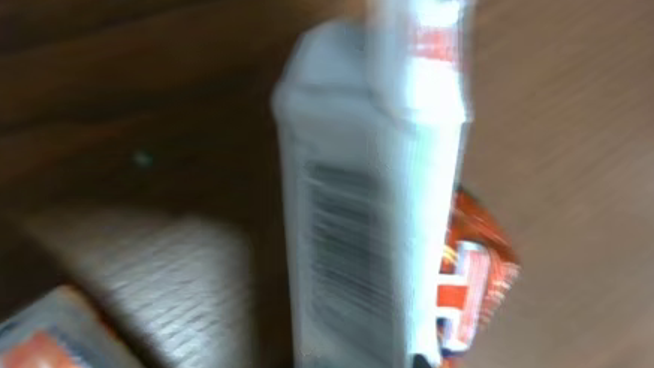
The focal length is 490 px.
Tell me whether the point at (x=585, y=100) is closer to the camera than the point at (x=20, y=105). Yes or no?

No.

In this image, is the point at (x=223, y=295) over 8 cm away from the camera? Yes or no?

Yes.

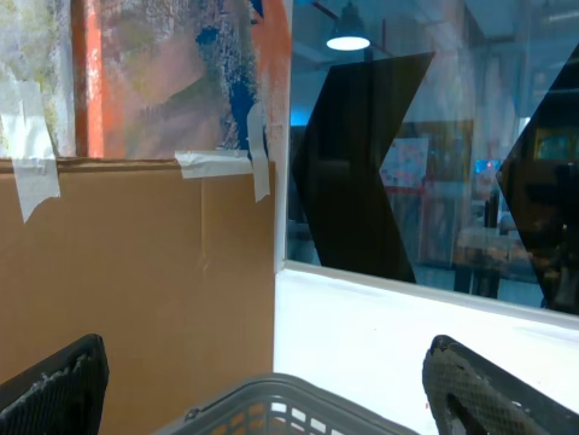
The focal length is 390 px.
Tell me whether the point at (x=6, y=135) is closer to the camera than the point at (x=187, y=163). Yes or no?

Yes.

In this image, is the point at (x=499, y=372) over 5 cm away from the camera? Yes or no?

Yes.

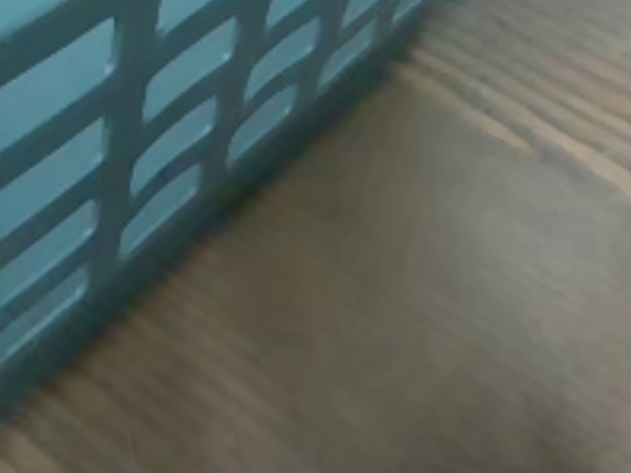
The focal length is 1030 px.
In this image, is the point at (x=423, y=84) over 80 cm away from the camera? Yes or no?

No.

